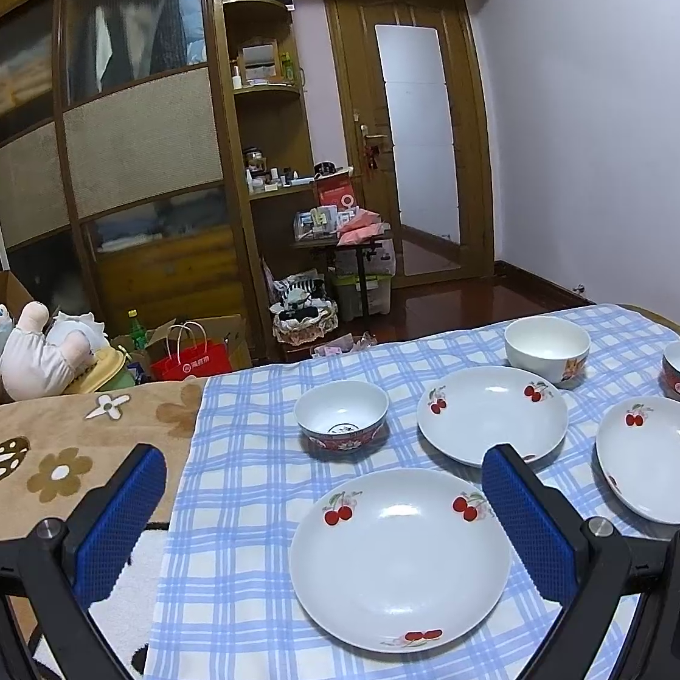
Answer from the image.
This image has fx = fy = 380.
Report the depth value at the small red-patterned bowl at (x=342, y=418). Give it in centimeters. Depth: 48.2 centimeters.
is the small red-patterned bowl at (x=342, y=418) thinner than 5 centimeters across No
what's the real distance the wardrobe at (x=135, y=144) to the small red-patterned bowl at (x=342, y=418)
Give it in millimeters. approx 1350 millimeters
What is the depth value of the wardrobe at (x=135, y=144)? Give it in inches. About 46.8 inches from the camera.
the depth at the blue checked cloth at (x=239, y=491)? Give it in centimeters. Around 38.2 centimeters.
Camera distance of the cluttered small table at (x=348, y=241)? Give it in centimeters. About 130.1 centimeters.
